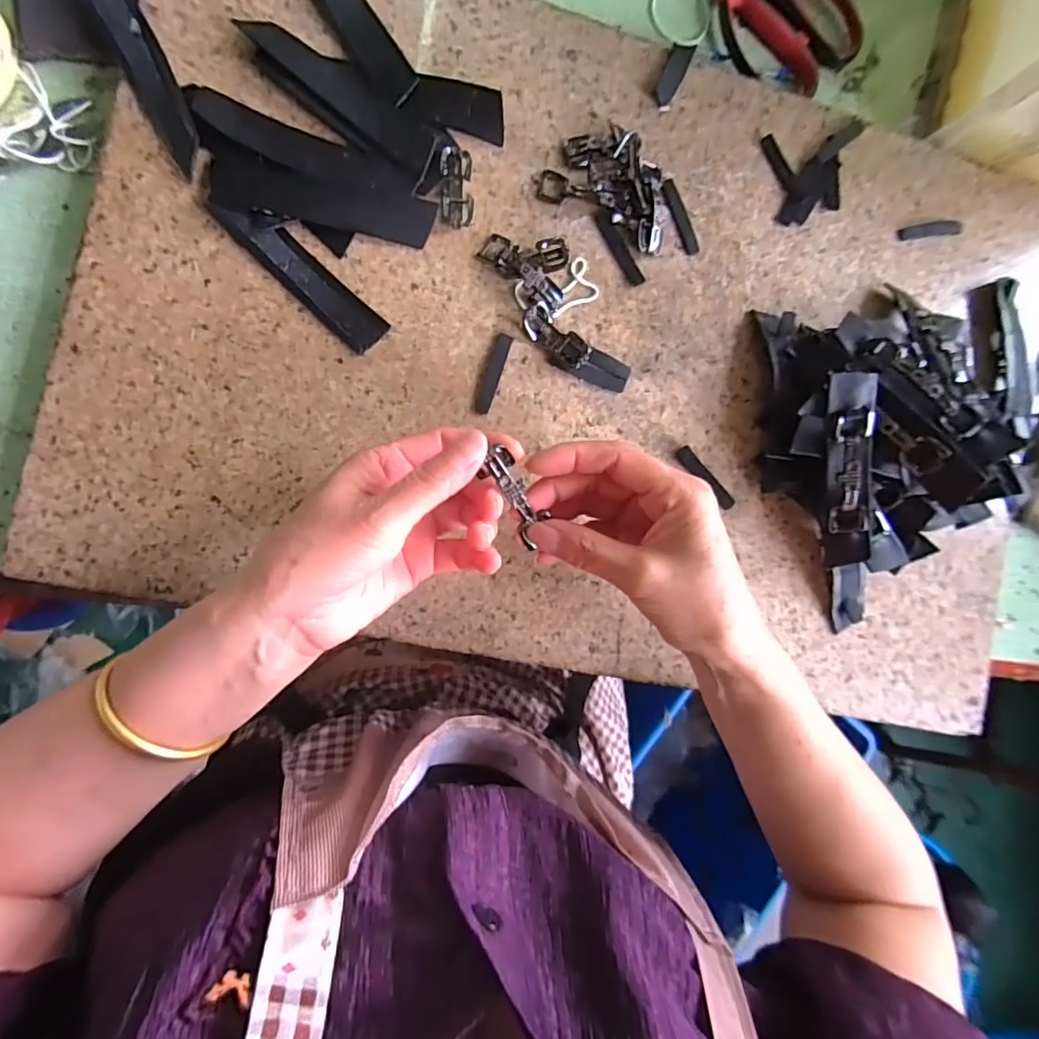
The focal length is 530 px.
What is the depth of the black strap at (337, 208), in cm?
29.2
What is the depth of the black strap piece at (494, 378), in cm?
30.8
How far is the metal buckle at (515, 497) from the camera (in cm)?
24.6
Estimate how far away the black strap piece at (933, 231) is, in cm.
35.6
